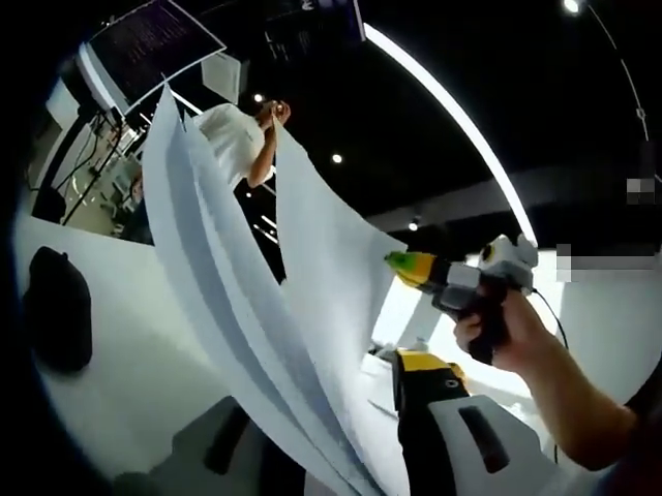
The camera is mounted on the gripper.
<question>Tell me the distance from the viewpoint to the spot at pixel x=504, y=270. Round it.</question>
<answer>0.19 metres</answer>
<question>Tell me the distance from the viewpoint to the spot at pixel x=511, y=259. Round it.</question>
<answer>0.19 metres</answer>
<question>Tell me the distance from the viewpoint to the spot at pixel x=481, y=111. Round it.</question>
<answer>1.33 metres</answer>
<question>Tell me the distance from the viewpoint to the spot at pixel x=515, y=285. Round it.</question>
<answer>0.19 metres</answer>
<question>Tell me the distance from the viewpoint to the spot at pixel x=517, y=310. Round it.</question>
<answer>0.17 metres</answer>
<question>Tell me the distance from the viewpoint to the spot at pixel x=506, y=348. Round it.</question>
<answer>0.17 metres</answer>
